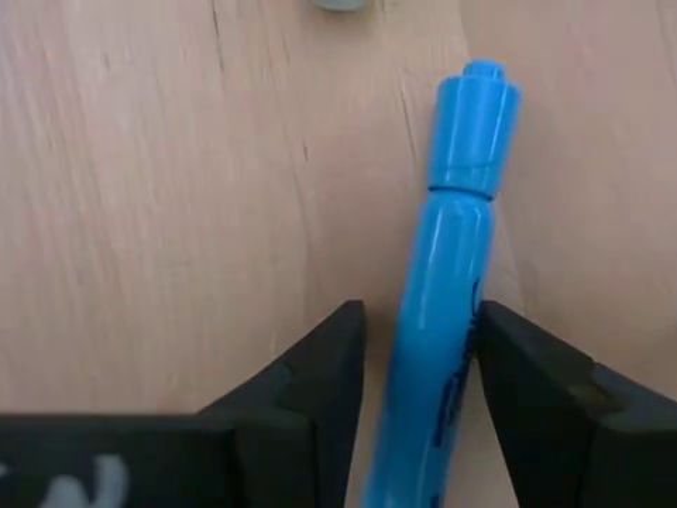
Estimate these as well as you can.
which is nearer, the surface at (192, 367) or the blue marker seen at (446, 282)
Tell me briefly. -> That's the blue marker seen at (446, 282).
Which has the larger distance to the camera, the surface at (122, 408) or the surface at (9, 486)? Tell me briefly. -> That would be the surface at (122, 408).
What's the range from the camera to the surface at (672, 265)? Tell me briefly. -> Approximately 94 mm.
